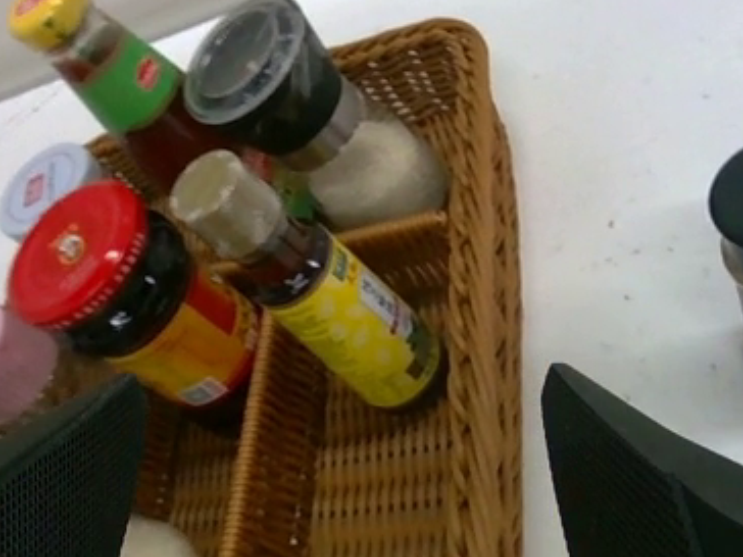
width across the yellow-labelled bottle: 3.6 cm
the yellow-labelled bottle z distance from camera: 30.1 cm
